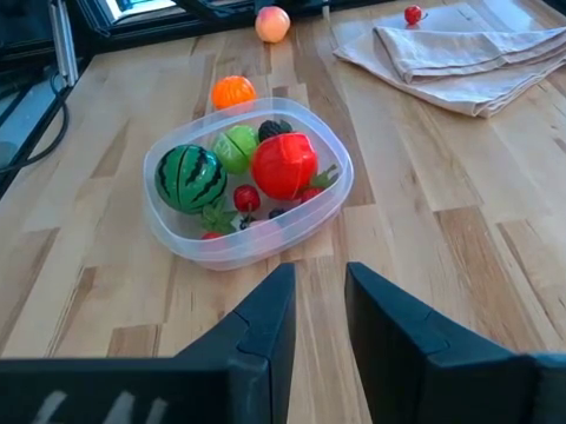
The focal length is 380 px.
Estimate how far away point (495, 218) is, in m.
0.303
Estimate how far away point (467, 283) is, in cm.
26.8
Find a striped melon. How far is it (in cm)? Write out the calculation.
Position in the image: (191, 174)
Edge pixels: (163, 198), (216, 156)
Size in the image = √((216 − 163)² + (198 − 156)²) = 68 px
Actual size ≈ 5.4 cm
Depth = focal length × actual size ÷ size in the image = 380 × 5.4 ÷ 68 = 30.2 cm
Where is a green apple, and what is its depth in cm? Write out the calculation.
Position in the image: (236, 143)
Edge pixels: (220, 161), (256, 137)
Size in the image = √((256 − 220)² + (161 − 137)²) = 43 px
Actual size ≈ 3.8 cm
Depth = focal length × actual size ÷ size in the image = 380 × 3.8 ÷ 43 = 33.6 cm
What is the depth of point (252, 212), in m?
0.335
